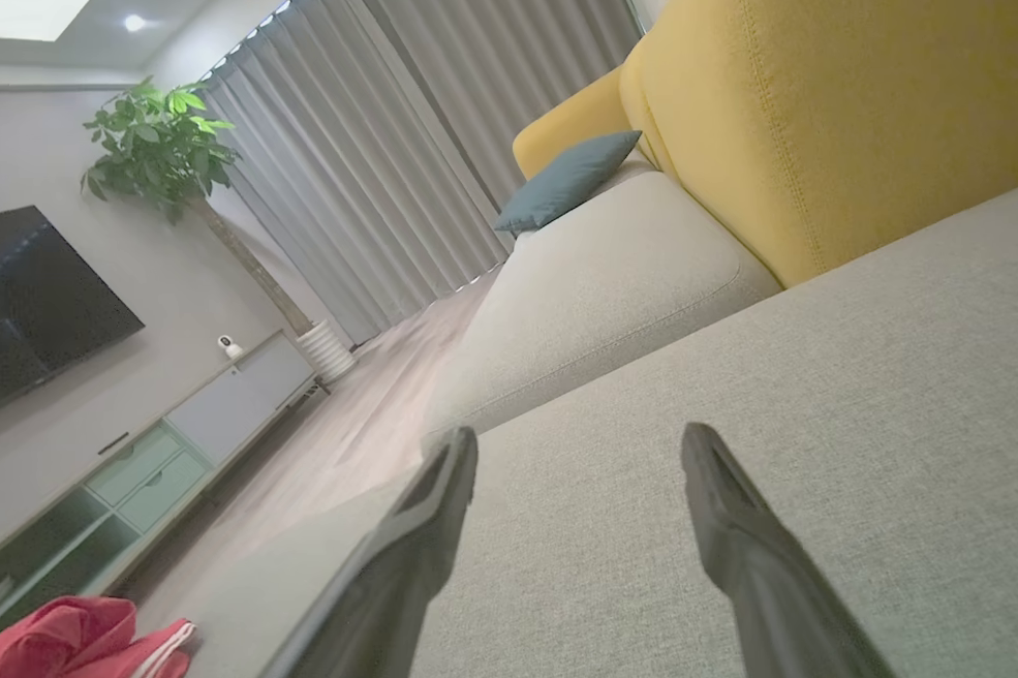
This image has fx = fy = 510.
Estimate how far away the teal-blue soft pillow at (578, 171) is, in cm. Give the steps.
Real size ≈ 50.1 cm
Endpoints: (510, 231), (624, 132)
Size in the image = sqrt((624 - 510)^2 + (231 - 132)^2) = 151 px
Depth = focal length * real size / size in the image = 510 * 50.1 / 151 = 169.2 cm
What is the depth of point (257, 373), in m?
2.755
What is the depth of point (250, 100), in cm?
342.0
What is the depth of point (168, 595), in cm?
177.1
